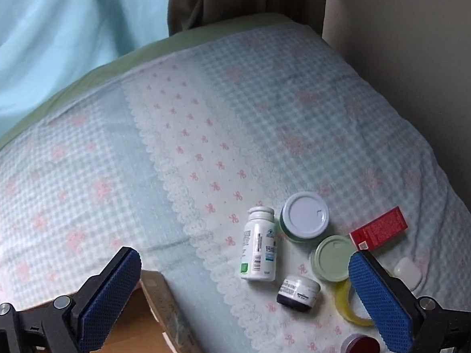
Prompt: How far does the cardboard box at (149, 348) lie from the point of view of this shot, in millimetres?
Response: 293 millimetres

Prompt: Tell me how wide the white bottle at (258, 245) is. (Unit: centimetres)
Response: 4.7 centimetres

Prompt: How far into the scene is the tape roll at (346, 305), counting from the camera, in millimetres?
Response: 311 millimetres

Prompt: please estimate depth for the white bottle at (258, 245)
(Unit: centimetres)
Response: 32.5 centimetres

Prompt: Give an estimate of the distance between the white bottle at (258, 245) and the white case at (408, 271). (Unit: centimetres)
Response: 26.6 centimetres

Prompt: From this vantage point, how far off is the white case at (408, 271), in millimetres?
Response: 330 millimetres

